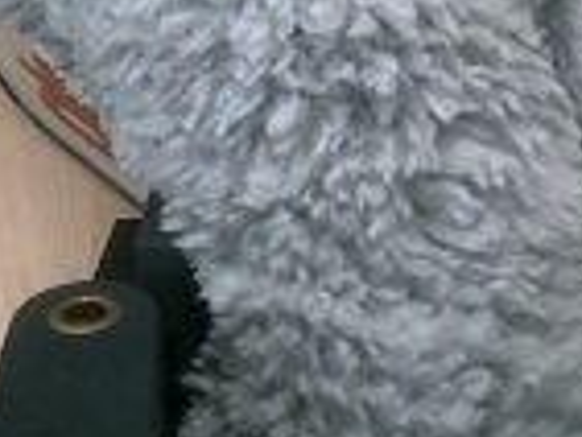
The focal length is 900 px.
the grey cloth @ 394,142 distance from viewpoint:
7.3 cm
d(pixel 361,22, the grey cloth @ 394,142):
1.0 cm
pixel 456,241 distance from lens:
7.4 cm
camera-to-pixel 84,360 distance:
7.0 cm
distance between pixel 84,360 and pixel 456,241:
3.1 cm
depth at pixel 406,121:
7.2 cm
